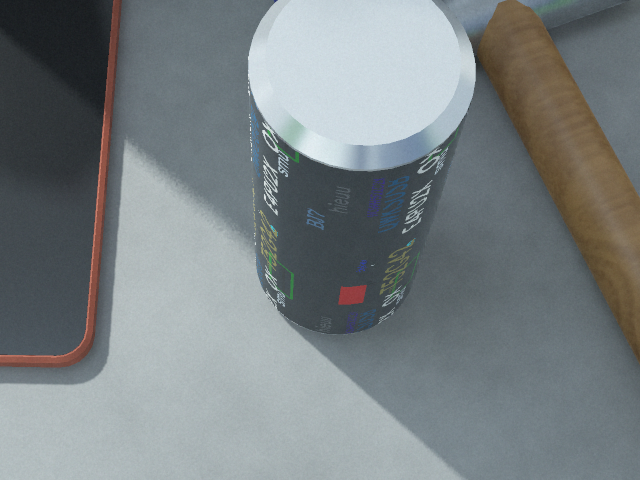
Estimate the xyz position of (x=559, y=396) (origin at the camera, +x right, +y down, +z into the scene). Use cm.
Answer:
(7.7, 5.0, 38.7)

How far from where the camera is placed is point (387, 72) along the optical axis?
27.5cm

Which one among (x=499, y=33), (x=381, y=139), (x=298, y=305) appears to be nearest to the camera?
(x=381, y=139)

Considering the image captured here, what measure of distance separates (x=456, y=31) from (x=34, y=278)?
0.173 m

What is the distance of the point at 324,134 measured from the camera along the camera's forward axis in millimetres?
269

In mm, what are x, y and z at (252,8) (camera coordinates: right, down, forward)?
(-24, -84, 436)

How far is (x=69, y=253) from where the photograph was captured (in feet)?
1.279

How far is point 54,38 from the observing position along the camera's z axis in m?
0.419

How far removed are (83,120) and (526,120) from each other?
14.9 cm

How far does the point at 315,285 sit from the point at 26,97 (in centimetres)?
13.3

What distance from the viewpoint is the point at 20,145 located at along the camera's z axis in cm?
40.3

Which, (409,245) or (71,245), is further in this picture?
(71,245)

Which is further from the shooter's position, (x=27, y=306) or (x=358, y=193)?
(x=27, y=306)

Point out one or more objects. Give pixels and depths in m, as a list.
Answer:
- can (351, 151): 0.269 m

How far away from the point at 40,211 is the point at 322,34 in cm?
15.4

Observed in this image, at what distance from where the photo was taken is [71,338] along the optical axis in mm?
379

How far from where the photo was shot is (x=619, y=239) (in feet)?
1.248

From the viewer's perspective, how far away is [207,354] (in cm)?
38.8
